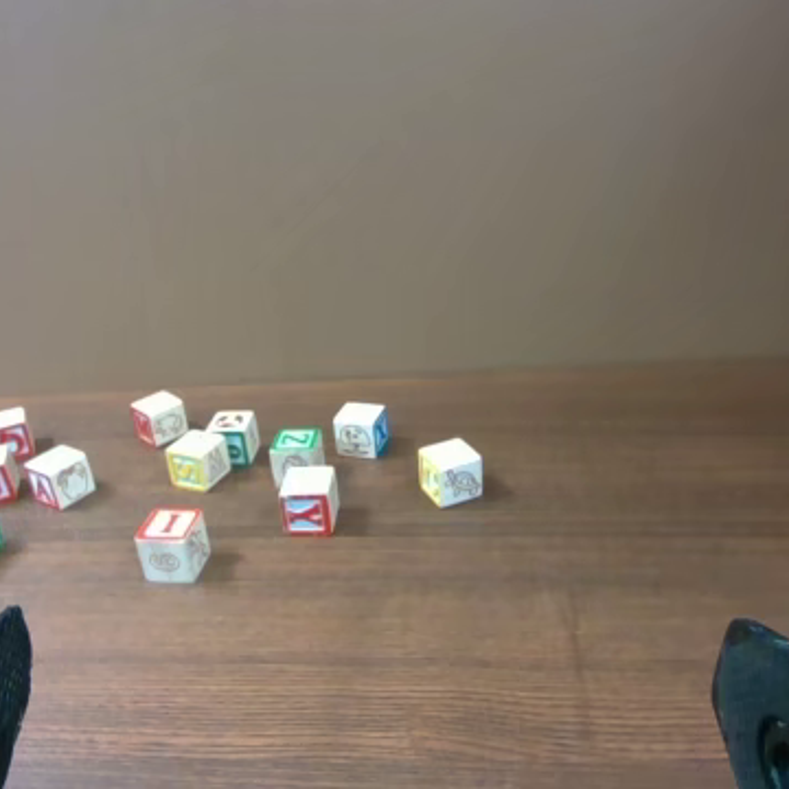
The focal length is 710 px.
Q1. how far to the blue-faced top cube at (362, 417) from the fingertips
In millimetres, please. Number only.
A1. 409

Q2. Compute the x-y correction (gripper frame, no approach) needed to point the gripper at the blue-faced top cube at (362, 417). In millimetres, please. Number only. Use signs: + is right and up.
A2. [-9, -153]

